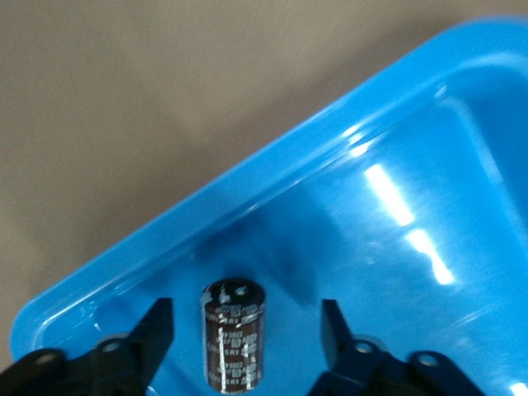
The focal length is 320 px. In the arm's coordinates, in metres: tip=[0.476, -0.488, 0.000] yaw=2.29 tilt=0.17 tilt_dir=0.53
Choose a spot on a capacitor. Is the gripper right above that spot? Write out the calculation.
Capacitor: pixel (234, 333)
Spot straight below the gripper: (246, 322)
Error right in the picture ≈ -0.002 m
Error up in the picture ≈ 0.014 m (measured in the arm's xy plane; from this camera angle, the point appears below the landing spot)
Picture right, in the arm's axes = (cos(yaw), sin(yaw)) = (cos(2.29), sin(2.29)) = (-0.659, 0.752)
Picture up, in the arm's axes = (-sin(yaw), cos(yaw)) = (-0.752, -0.659)
Move = error right × picture right + error up × picture up = -0.002 × (-0.659, 0.752) + 0.014 × (-0.752, -0.659) = (-0.009, -0.011) m
New position = tip + move = (0.476, -0.488) + (-0.009, -0.011) = (0.467, -0.499) m
Length of the move = √((-0.009)² + (-0.011)²) = 0.014 m
Lined up (within 0.02 m)? 0.014 < 0.02, so yes
